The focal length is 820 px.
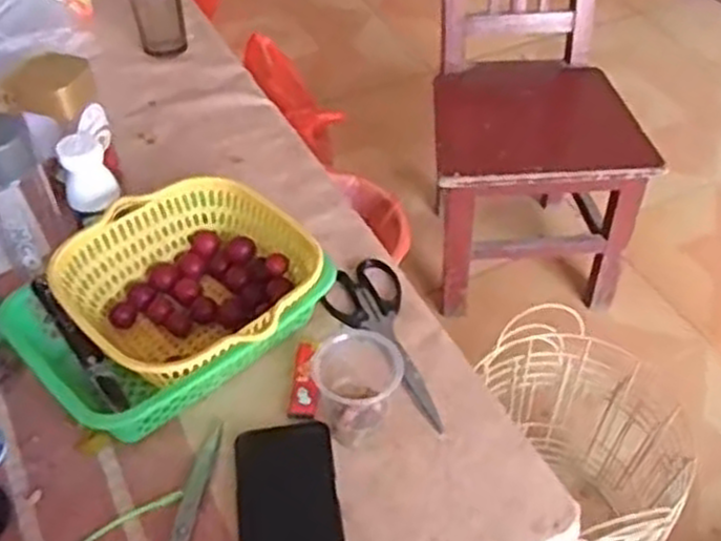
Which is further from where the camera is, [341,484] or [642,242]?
[642,242]

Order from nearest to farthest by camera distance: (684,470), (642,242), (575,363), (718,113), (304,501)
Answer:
1. (304,501)
2. (684,470)
3. (575,363)
4. (642,242)
5. (718,113)

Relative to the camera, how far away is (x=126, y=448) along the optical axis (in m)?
0.67

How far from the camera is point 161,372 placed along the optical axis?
0.64m

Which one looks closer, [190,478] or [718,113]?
[190,478]

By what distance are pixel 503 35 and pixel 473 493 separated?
85.0 centimetres

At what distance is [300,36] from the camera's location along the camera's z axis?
1.85 meters

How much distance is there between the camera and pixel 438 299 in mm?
1333

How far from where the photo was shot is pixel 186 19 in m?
1.09

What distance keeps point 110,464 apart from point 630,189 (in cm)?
82.4

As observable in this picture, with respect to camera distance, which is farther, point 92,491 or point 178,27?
point 178,27

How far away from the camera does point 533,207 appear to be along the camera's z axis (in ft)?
4.81

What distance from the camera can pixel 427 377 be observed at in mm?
718

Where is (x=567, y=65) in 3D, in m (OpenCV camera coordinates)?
(0.334, -0.331, 1.312)

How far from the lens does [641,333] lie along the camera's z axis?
4.193 ft

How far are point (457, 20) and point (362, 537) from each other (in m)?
0.90

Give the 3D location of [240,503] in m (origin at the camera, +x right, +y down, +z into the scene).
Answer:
(-0.090, 0.177, 0.624)

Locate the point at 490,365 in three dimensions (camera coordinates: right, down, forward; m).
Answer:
(0.155, 0.113, 0.970)

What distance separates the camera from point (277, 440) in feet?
2.18

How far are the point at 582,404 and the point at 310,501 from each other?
1.733 ft

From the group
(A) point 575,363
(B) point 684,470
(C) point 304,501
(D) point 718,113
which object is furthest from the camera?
(D) point 718,113

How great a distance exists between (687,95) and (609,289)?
0.67 meters

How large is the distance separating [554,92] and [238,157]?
62.3 centimetres
